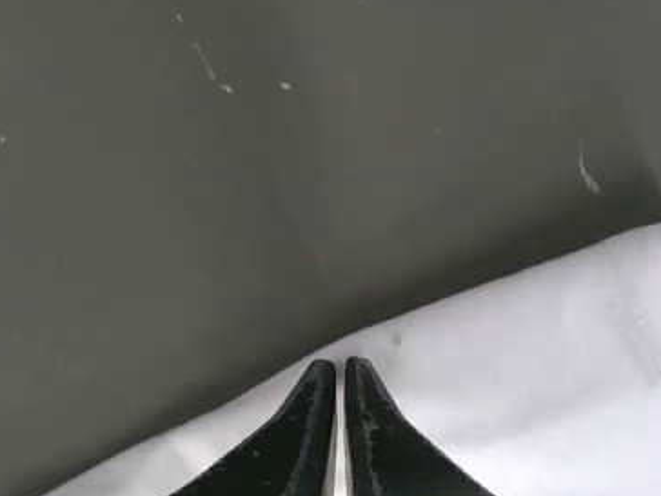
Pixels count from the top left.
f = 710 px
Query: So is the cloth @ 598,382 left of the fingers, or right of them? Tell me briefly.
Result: Right, that's it.
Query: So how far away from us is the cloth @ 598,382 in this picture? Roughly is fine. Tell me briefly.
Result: Close to 15 centimetres.
